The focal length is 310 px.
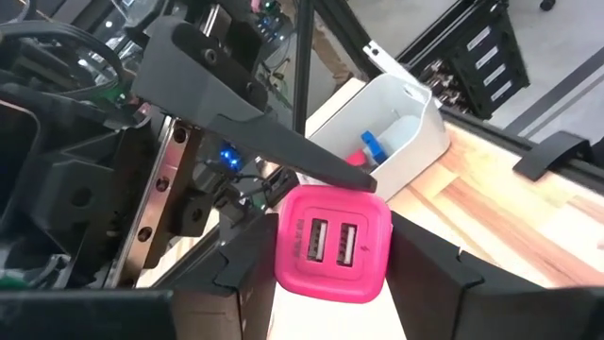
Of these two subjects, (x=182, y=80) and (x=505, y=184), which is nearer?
(x=182, y=80)

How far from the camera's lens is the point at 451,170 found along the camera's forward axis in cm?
38.1

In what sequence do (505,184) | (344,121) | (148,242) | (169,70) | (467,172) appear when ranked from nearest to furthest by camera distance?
1. (169,70)
2. (148,242)
3. (505,184)
4. (467,172)
5. (344,121)

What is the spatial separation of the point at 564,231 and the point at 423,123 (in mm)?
172

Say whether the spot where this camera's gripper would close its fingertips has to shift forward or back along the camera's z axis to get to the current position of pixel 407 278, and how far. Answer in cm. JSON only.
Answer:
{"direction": "back", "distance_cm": 2.7}

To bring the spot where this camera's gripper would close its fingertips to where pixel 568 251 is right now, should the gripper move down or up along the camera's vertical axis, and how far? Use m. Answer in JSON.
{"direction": "down", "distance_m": 0.046}

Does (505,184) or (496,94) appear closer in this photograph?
(505,184)

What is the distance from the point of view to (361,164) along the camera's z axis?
0.473m

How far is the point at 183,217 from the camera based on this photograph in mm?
126

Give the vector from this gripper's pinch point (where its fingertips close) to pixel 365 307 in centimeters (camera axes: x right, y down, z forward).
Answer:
(5.9, 13.2, 23.4)

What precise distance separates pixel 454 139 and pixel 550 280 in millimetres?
209

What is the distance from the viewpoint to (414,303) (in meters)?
0.079

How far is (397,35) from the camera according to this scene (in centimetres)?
272.9

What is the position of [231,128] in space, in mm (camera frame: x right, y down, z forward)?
(-23, -14, 98)

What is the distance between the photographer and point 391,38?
2.779 meters

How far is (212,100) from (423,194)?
34.5 centimetres

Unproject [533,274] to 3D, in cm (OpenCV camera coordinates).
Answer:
(19.6, 8.6, 25.8)

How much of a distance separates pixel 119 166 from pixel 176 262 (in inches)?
26.94

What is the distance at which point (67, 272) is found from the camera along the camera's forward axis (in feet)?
0.342

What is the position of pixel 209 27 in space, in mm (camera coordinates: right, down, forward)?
(-37, -57, 120)

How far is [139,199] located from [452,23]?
62.2cm

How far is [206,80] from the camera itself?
9.8cm

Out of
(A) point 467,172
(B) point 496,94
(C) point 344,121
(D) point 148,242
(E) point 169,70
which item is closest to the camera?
(E) point 169,70

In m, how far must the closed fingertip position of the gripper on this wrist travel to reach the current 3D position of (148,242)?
0.069

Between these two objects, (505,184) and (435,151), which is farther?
(435,151)

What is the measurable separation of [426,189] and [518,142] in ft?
0.371

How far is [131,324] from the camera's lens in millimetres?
35
